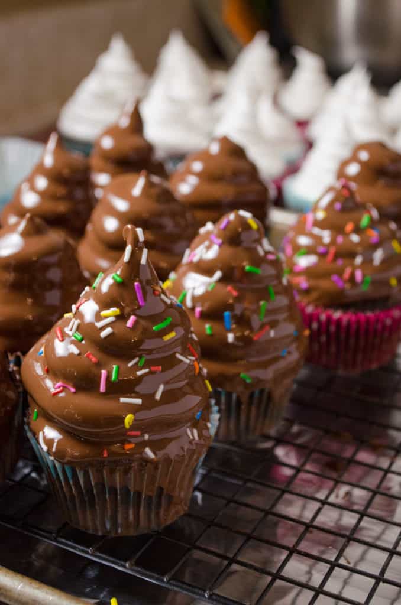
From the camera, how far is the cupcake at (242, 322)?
approx. 18.9 inches

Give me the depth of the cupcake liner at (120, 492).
approx. 17.5 inches

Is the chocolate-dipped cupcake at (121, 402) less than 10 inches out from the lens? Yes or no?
no

